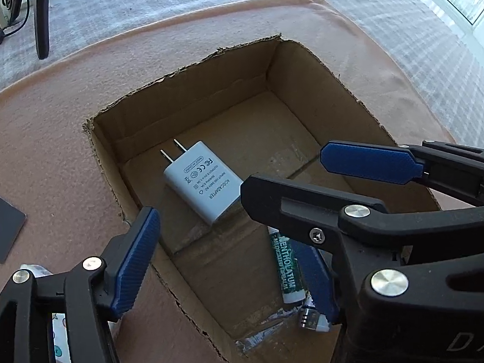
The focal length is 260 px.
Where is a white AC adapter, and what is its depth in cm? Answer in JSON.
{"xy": [202, 181], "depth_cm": 16.5}
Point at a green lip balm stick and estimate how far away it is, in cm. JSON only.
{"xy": [285, 265], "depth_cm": 16.0}
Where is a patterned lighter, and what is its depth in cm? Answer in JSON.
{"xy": [312, 318], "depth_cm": 14.0}
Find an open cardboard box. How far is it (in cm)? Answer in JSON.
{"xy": [202, 92], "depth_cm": 19.3}
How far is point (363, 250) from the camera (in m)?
0.055
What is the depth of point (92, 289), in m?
0.063
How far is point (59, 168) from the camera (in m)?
0.181
